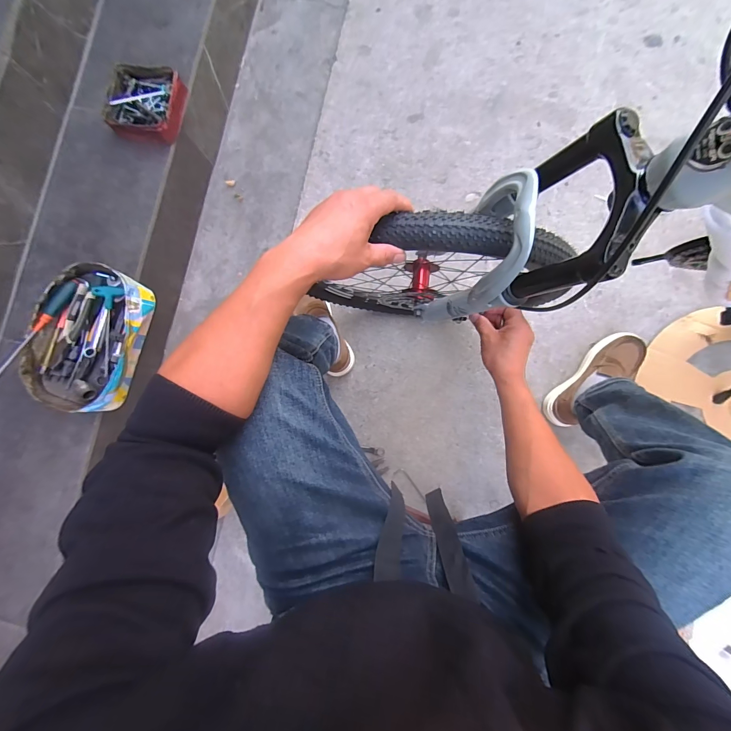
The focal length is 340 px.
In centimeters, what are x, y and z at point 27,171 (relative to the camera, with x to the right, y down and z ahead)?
(-75.0, -43.1, 76.4)

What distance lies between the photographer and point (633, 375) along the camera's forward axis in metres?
0.793

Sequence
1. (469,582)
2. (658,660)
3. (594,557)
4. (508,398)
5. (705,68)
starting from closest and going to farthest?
(658,660) < (594,557) < (469,582) < (508,398) < (705,68)

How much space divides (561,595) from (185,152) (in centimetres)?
108.8

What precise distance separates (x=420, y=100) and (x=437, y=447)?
90.9 cm

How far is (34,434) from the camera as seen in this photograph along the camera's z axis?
0.804 meters

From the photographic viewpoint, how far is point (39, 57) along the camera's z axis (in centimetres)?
73.4

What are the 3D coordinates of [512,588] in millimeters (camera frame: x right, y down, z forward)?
(184, 279, 432)

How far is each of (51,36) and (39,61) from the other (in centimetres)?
6.6

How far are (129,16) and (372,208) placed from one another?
99.1 centimetres

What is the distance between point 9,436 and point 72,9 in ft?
3.227

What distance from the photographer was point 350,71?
93.2cm

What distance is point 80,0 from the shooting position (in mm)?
772

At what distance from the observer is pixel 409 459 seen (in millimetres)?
870

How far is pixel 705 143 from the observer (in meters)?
0.244

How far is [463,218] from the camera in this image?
1.303ft

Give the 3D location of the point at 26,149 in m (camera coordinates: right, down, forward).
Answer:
(-0.737, -0.470, 0.749)

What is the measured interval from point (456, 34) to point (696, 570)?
1226 millimetres

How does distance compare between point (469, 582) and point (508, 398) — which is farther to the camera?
point (508, 398)

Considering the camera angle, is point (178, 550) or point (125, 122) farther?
point (125, 122)

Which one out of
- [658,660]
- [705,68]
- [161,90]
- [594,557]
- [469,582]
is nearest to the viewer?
[658,660]

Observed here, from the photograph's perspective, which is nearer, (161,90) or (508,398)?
(508,398)

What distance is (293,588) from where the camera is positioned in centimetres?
43.2
